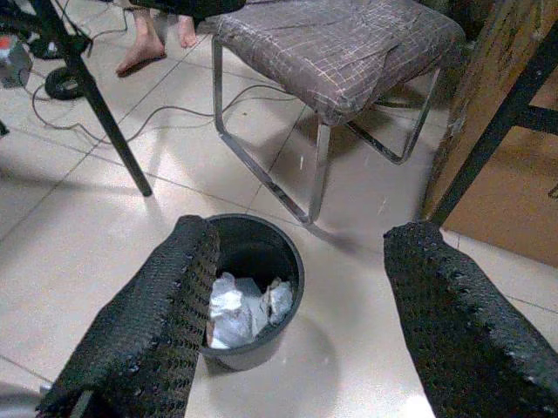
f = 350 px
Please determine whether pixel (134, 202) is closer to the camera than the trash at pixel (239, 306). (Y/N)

N.

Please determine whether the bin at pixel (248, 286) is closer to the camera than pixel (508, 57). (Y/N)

N.

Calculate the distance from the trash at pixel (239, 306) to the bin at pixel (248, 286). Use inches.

3.0in.

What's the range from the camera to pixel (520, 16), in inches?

25.3in.

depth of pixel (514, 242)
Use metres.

0.808m.

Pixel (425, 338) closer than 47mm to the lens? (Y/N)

N.

